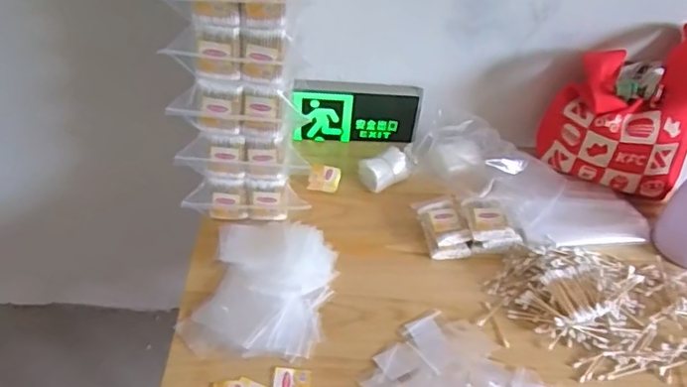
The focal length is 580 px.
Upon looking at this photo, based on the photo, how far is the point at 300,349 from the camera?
2.317 feet

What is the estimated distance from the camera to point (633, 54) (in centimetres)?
94.7

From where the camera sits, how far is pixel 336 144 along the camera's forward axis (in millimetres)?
1059

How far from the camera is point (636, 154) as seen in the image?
880 mm

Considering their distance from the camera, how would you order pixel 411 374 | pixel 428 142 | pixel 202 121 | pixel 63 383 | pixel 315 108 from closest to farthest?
pixel 411 374 < pixel 202 121 < pixel 428 142 < pixel 315 108 < pixel 63 383

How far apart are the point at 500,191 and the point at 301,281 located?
0.33 m

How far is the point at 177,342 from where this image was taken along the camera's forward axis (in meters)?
0.70

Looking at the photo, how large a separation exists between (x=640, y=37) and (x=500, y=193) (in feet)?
1.20

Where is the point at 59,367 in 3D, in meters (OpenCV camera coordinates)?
(-0.617, 0.378, 1.259)

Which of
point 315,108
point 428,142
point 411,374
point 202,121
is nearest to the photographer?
point 411,374

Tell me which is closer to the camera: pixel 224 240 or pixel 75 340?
pixel 224 240

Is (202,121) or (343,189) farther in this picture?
(343,189)

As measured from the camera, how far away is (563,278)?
29.83 inches

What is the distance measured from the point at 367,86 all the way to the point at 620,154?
41.5cm

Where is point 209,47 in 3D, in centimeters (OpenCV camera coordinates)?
(-16.6, -18.2, 72.1)

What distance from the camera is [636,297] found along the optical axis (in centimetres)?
78.8

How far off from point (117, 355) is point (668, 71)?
47.17 inches

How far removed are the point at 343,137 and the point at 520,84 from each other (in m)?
0.32

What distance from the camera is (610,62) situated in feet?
2.84

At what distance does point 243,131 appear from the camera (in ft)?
2.58

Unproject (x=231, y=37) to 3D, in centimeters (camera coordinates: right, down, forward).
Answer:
(-13.8, -19.3, 71.5)

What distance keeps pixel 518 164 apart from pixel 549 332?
0.26 metres

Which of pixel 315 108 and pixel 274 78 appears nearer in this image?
pixel 274 78
